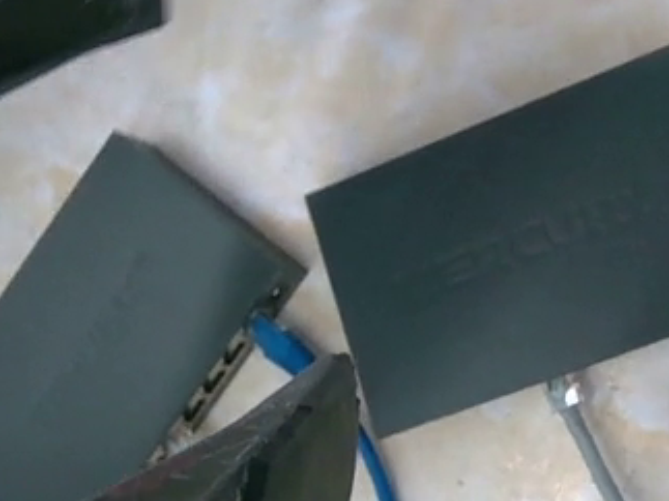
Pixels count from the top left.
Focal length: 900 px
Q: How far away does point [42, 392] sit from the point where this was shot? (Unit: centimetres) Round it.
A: 41
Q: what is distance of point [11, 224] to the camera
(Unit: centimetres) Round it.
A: 46
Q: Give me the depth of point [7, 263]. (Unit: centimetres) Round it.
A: 45
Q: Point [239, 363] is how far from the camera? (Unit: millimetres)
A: 391
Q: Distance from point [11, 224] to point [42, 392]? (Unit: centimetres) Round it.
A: 9
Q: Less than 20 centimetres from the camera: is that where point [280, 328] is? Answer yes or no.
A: no
